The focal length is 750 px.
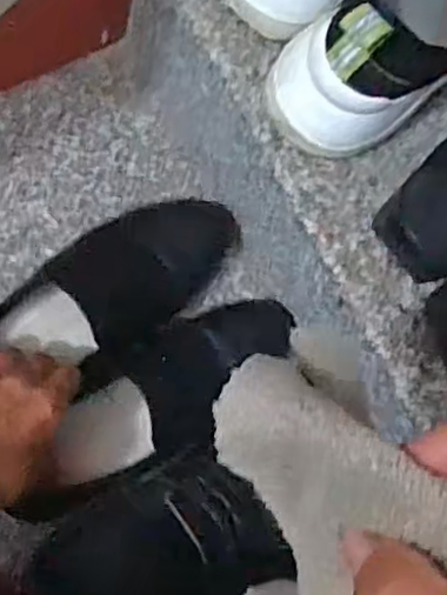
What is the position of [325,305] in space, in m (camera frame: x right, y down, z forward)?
(0.075, 0.007, 0.572)

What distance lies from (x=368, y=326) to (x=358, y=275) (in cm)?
3.4

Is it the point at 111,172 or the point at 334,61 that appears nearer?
the point at 334,61

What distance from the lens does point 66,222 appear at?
2.140 ft

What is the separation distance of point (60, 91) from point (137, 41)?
0.079 meters

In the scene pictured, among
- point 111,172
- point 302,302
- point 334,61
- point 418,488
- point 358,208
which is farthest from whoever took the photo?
point 111,172

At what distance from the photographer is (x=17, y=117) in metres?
0.665

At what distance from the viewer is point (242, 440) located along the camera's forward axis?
216 mm

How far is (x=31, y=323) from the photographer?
22.49 inches

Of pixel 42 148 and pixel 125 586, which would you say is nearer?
pixel 125 586

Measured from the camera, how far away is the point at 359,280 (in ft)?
1.674

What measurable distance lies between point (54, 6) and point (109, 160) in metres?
0.134

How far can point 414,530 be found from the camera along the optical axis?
0.195 meters

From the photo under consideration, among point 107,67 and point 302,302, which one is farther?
point 107,67

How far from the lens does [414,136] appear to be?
55.5 cm

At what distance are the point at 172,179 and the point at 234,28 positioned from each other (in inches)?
6.79

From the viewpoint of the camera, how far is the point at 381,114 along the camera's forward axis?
0.491 meters

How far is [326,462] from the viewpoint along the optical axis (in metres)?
0.205

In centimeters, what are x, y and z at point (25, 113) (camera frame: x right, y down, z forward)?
(-17.4, -16.0, 66.7)

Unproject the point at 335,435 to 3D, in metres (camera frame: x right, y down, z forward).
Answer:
(0.031, 0.038, 0.205)

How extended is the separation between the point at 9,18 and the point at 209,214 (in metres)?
0.234

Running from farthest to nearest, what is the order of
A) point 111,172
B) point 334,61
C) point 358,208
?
point 111,172 > point 358,208 > point 334,61

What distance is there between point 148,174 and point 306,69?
8.88 inches
